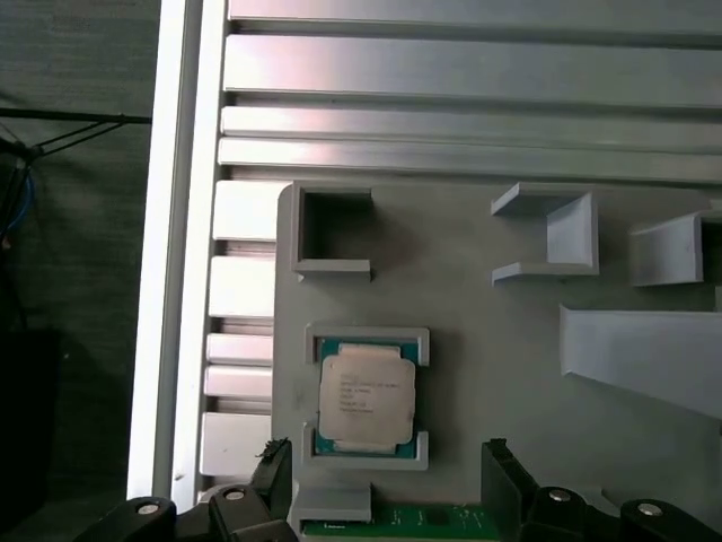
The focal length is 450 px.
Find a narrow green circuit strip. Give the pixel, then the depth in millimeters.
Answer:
[434, 521], 198 millimeters

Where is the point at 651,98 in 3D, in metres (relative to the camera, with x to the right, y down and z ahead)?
(0.151, -0.091, 0.229)

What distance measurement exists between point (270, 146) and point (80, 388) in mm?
1076

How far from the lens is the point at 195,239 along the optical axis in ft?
0.757

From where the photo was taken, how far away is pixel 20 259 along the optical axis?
108.5 cm

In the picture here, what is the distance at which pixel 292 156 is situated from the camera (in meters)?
0.232

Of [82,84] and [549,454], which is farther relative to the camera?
[82,84]

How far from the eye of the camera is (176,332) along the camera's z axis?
230 mm

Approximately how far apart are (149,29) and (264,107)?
114.4cm

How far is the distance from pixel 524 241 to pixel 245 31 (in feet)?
0.608

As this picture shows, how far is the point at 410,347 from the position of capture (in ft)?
0.675

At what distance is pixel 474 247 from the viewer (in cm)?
22.0

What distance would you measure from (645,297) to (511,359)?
0.073m

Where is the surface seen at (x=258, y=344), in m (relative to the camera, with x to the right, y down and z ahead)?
(-0.051, 0.035, 0.227)

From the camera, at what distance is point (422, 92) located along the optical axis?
232 millimetres

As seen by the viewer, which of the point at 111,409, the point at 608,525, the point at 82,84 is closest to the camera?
the point at 608,525

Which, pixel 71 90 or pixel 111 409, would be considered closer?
pixel 111 409

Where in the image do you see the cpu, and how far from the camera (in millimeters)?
(367, 395), 202 millimeters

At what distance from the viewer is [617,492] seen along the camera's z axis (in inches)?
8.34
